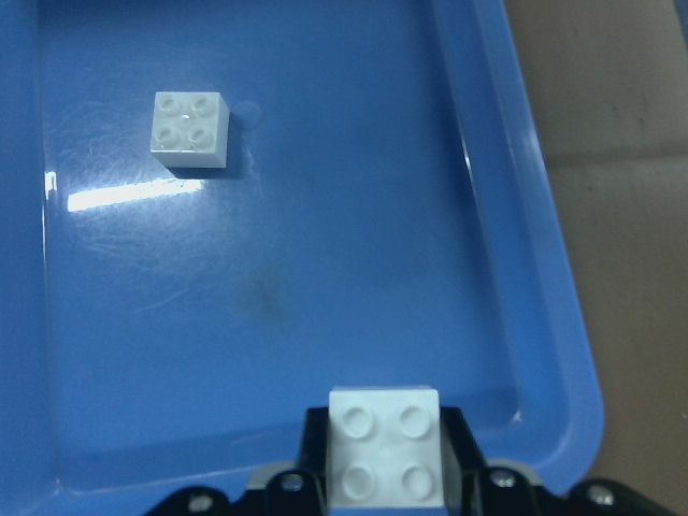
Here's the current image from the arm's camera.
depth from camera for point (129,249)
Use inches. 9.7 in or so.
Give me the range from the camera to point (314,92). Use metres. About 0.261 m.
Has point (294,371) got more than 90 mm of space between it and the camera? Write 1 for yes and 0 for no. 1
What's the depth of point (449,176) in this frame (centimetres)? The depth is 25.1 cm.
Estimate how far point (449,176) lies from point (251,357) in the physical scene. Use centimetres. Roughly 13.2 cm in a straight line.
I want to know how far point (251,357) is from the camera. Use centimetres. 23.6 cm or so.
